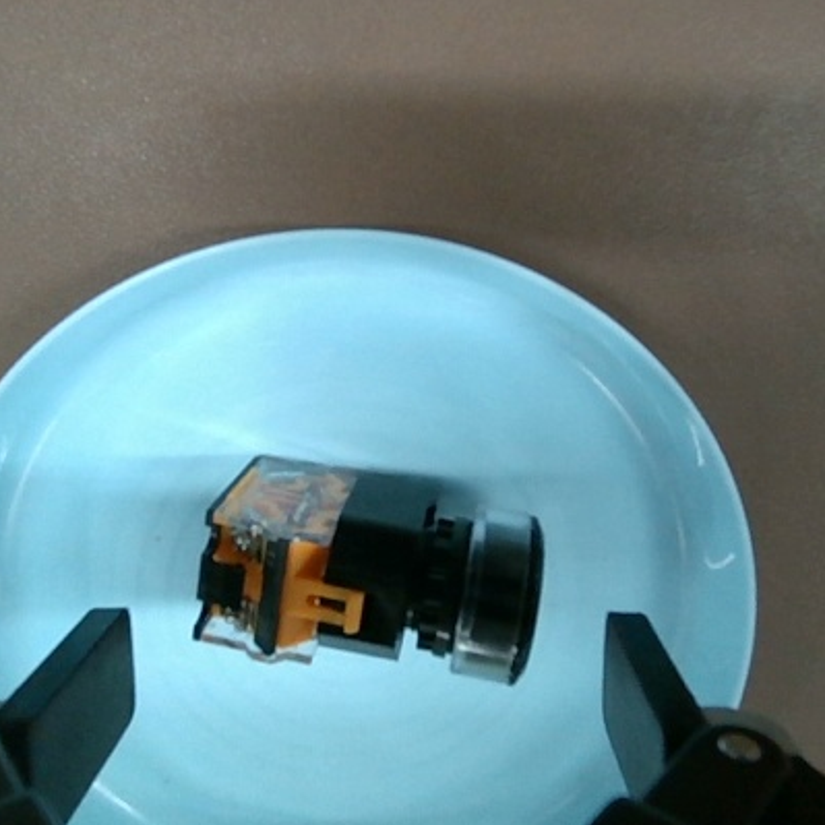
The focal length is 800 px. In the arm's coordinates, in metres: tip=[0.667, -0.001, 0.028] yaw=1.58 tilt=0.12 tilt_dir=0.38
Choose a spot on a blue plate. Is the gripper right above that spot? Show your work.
Blue plate: at (60, 447)
Where the gripper would land: (367, 655)
Error right in the image ~ -0.067 m
Error up in the image ~ 0.040 m
Image right, in the arm's axes = (cos(yaw), sin(yaw)) = (cos(1.58), sin(1.58)) = (-0.009, 1.000)
Image up, in the arm's axes = (-sin(yaw), cos(yaw)) = (-1.000, -0.009)
Move = error right * image right + error up * image up = -0.067 * (-0.009, 1.000) + 0.040 * (-1.000, -0.009) = (-0.039, -0.067) m
Target = tip + move = (0.667, -0.001) + (-0.039, -0.067) = (0.628, -0.068) m
Distance to move = sqrt((-0.039)**2 + (-0.067)**2) = 0.078 m
Lined up (within 0.02 m)? 0.078 >= 0.02, so no
